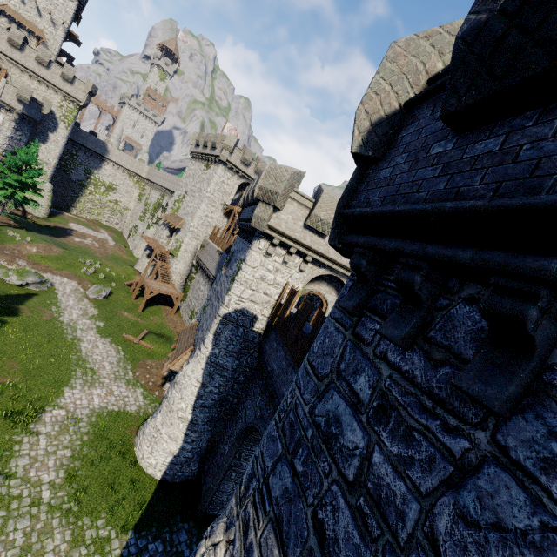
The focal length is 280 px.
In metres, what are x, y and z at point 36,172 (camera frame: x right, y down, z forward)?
(-29.32, -12.79, 33.69)

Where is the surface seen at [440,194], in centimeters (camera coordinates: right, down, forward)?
(153, -79, 262)

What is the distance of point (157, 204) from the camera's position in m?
53.8

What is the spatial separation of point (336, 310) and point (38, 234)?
4698cm

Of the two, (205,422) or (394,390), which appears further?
(205,422)

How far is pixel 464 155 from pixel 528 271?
1.38 metres

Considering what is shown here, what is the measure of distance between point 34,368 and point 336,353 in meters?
21.5

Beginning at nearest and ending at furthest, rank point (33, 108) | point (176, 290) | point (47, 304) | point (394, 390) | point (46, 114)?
point (394, 390), point (47, 304), point (176, 290), point (33, 108), point (46, 114)

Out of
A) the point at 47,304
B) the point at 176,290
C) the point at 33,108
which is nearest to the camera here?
the point at 47,304

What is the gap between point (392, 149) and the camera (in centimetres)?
390

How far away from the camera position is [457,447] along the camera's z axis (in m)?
2.04

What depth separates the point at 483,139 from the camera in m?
2.43

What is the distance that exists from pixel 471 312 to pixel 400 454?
1.36 metres

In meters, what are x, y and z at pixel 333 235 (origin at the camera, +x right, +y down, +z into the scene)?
(0.88, -0.68, 4.43)

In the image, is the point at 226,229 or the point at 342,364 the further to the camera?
the point at 226,229

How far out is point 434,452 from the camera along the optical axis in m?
2.16

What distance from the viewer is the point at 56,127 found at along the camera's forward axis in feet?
145

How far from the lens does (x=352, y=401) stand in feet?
10.5

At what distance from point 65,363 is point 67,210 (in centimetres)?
4886

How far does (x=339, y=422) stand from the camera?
322 centimetres

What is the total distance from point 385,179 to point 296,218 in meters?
10.4

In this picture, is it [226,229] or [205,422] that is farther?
[226,229]

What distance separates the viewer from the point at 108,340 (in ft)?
78.3
